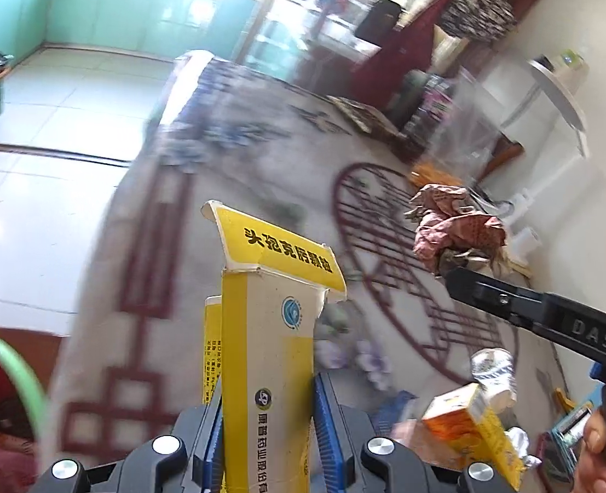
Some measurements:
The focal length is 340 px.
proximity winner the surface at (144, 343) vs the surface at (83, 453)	surface at (83, 453)
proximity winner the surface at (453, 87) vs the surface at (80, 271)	surface at (453, 87)
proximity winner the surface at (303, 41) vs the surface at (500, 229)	surface at (500, 229)
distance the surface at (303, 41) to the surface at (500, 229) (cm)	114.5
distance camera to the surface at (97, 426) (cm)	16.1
